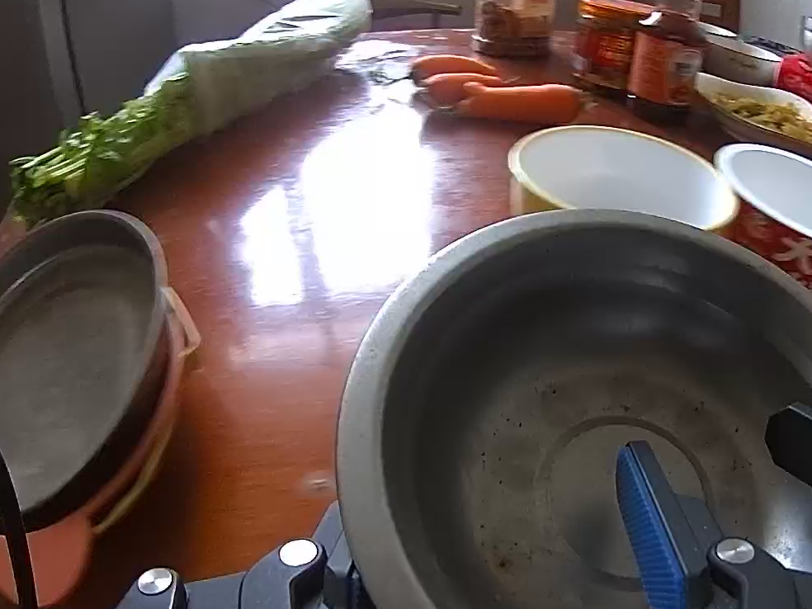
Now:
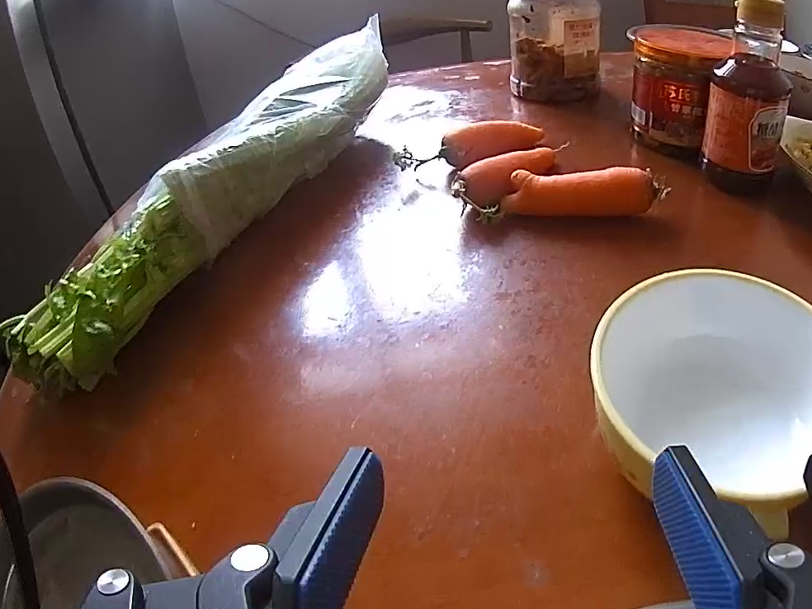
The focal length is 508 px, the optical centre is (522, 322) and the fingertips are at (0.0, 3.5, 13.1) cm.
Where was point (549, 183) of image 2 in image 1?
[495, 92]
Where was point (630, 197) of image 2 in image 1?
[561, 105]
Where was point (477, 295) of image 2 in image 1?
[427, 159]
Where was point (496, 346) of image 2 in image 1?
[439, 187]
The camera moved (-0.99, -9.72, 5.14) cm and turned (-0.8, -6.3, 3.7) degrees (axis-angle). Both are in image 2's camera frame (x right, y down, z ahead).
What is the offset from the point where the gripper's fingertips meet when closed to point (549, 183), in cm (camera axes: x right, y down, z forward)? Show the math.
Same point in image 1: (495, 92)
Lens distortion: too large to triangulate
Depth by eye ≈ 31.8 cm
Right of the camera ≈ 1.7 cm
Down from the camera ≈ -9.0 cm
From the fingertips = (right, down, depth) - fingertips = (1.7, -9.0, 31.8) - (0.0, 3.5, 13.1) = (1.7, -12.5, 18.7) cm
Between the fingers? no
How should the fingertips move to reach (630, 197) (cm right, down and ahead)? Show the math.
Same point in image 1: (561, 105)
Lens distortion: too large to triangulate
Depth by eye ≈ 31.1 cm
Right of the camera ≈ 6.9 cm
Down from the camera ≈ -8.0 cm
From the fingertips = (right, down, depth) - fingertips = (6.9, -8.0, 31.1) - (0.0, 3.5, 13.1) = (6.9, -11.5, 18.0) cm
Between the fingers? no
